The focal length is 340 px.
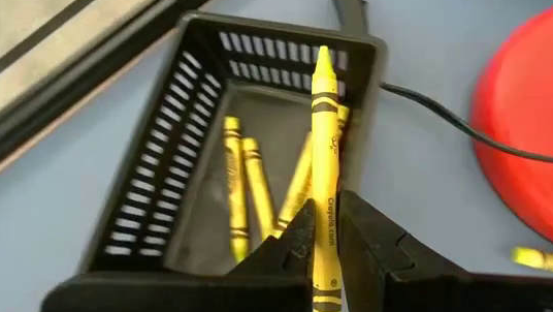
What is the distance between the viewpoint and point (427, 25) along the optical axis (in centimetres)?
21.3

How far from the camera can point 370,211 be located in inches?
3.44

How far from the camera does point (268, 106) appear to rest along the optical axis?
0.705ft

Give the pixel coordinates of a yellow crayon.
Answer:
(324, 156)

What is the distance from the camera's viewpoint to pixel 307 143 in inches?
7.77

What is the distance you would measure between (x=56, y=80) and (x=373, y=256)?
25.5 cm

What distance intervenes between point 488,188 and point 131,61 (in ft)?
0.816

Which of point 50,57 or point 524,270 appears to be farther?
point 50,57

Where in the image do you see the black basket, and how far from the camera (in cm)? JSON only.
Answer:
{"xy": [144, 197], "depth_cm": 17.9}

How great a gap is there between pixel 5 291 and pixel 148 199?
0.129 m

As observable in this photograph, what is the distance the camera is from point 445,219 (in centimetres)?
18.1

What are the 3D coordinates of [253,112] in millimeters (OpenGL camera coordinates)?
(-15, 28, -216)

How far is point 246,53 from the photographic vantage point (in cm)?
19.4

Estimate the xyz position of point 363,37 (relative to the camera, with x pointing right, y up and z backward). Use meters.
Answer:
(0.042, 0.057, -0.160)

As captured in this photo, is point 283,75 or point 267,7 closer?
point 283,75

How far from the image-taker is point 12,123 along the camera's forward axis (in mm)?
234

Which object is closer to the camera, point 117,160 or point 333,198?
point 333,198

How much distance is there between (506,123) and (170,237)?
0.633ft

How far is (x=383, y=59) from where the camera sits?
0.156m
